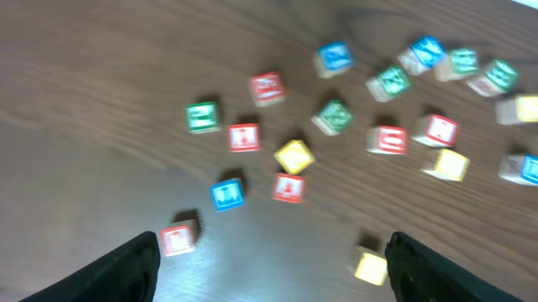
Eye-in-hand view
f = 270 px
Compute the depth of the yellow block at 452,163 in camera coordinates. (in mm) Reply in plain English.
About 322 millimetres from the camera.

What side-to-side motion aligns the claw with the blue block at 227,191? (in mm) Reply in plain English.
It's 49 millimetres left.

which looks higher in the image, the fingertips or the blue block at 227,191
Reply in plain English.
The blue block at 227,191 is higher in the image.

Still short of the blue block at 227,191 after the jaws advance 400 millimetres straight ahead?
no

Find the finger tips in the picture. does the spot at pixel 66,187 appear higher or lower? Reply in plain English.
In the picture, the spot at pixel 66,187 appears higher than the finger tips.

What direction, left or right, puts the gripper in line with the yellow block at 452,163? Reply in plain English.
I'm going with right.

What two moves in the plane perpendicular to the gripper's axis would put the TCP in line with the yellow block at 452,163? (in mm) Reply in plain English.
It's 216 millimetres right and 82 millimetres down.

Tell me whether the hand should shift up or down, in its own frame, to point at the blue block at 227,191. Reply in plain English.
You'd move down.

